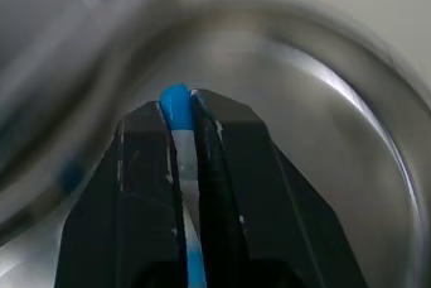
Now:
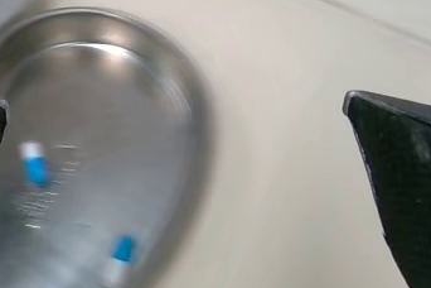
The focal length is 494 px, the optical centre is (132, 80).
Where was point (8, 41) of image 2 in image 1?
[141, 42]
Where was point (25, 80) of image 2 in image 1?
hidden
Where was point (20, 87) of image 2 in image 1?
hidden
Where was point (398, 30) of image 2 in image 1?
out of view
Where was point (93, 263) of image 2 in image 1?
out of view
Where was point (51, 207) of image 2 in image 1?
out of view
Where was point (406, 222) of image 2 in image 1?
on the gripper
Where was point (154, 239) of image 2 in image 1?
out of view
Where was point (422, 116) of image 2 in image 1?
on the gripper
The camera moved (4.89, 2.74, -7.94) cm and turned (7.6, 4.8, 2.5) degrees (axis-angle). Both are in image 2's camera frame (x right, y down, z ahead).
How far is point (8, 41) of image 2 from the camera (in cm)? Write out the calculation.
In image 1: (141, 42)
Lens distortion: small
With the camera's turn undone = (141, 42) rotated by (-7.6, -4.8, -2.5) degrees = (99, 108)
Parallax in x = 99 - 8 = 91 px
Pixels from centre = 99 - 132 = -33 px
Depth = (focal length * move right - pixels from centre * move ahead) / parallax = (494 * 4.89 - (-33) * (-7.94)) / 91 = (2415.66 - 262.02) / 91 = 2153.64 / 91 = 23.7 cm
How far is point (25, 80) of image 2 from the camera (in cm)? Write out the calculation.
In image 1: hidden, so can't triangulate
Depth ~ 23.9 cm
